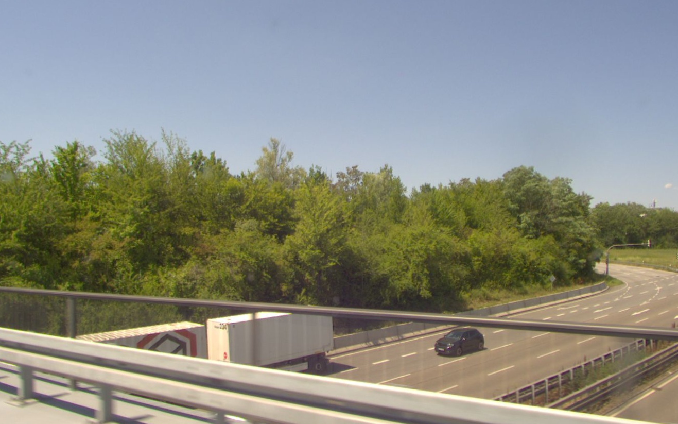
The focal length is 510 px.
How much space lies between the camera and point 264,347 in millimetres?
28276

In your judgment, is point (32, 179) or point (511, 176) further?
point (511, 176)

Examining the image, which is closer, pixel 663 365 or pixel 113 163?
pixel 663 365

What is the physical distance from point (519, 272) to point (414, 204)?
15093 millimetres

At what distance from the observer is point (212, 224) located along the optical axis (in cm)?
4193

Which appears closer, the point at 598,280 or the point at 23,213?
the point at 23,213

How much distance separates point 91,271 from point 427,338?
26394 mm

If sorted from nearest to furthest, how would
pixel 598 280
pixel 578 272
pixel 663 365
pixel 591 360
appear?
pixel 663 365 → pixel 591 360 → pixel 578 272 → pixel 598 280

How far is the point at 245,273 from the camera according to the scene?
122 ft

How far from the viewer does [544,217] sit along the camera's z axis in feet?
237

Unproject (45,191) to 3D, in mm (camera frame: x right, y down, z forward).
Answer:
(-19973, -1334, 33778)

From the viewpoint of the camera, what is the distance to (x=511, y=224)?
6562 centimetres

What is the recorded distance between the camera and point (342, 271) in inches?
1651

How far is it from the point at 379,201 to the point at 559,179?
123 ft

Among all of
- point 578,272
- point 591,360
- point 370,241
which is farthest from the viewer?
point 578,272

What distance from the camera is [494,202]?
70021 mm

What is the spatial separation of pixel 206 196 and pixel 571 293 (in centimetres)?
4686

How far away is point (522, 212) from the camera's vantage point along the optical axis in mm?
72030

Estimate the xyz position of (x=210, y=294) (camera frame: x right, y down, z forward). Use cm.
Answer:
(-866, 536, 3331)

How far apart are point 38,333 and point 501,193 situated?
74.5 metres

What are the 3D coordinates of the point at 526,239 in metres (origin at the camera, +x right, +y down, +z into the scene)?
(24.46, 3.57, 67.07)

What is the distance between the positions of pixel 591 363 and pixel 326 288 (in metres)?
20.6

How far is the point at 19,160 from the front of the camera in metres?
36.0
